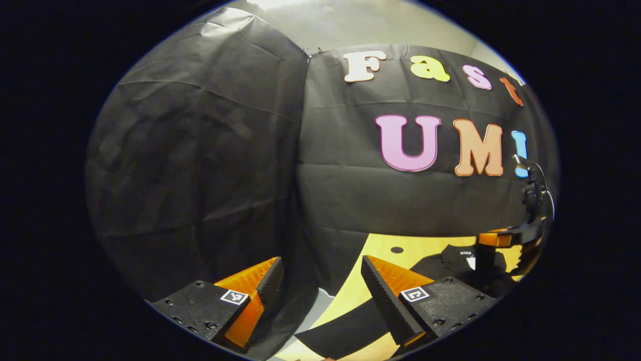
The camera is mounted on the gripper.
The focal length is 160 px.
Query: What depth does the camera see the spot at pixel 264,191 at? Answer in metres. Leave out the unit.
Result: 0.549
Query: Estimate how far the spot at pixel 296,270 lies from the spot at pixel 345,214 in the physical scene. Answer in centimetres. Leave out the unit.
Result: 45.2
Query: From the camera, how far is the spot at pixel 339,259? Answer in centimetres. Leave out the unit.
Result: 82.2
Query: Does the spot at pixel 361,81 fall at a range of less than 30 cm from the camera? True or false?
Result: False.
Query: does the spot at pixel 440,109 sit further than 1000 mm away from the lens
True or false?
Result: False.
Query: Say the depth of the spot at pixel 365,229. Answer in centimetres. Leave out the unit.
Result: 75.3
